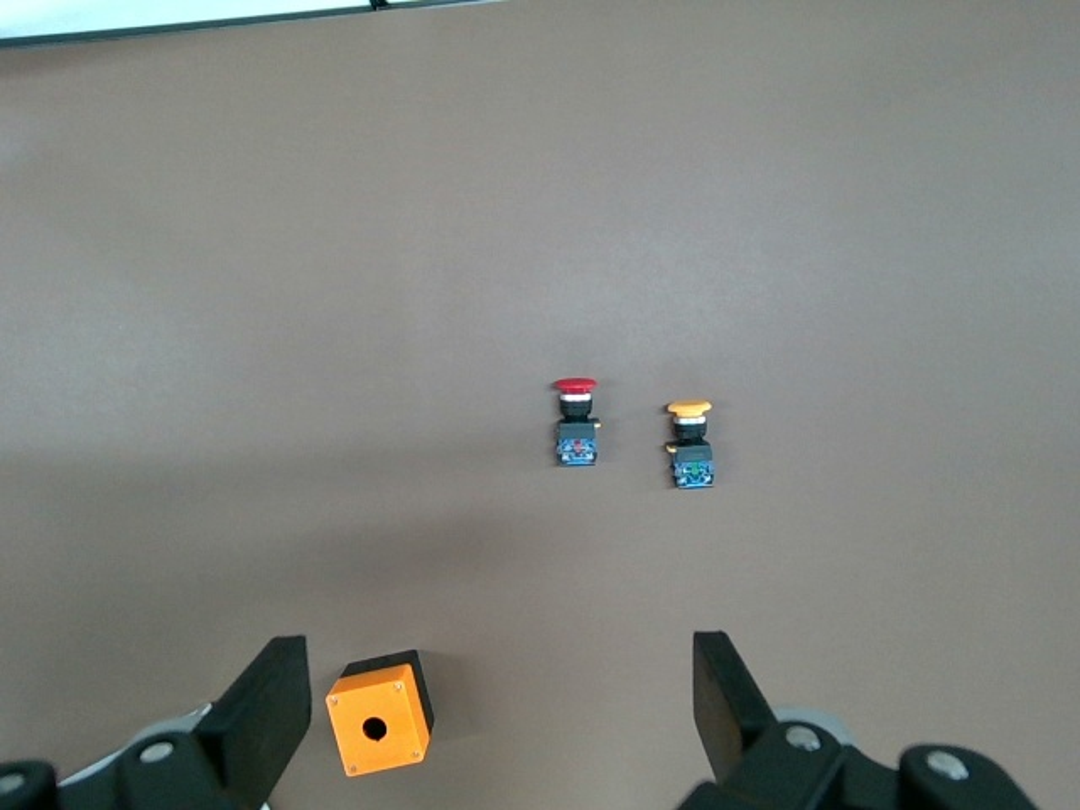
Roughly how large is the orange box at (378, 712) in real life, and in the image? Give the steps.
Actual size ≈ 9.4 cm
Opposite edges: (368, 662), (391, 768)
Apparent size = √((391 - 368)² + (768 - 662)²) = 108 px
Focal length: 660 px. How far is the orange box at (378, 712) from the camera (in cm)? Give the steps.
Distance from the camera = focal length × actual size / apparent size = 660 × 9.4 / 108 = 57.4 cm
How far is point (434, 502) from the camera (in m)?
0.621
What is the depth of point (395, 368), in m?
0.610
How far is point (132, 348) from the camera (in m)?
0.611
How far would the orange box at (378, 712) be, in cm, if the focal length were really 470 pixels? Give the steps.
Distance from the camera = focal length × actual size / apparent size = 470 × 9.4 / 108 = 40.9 cm
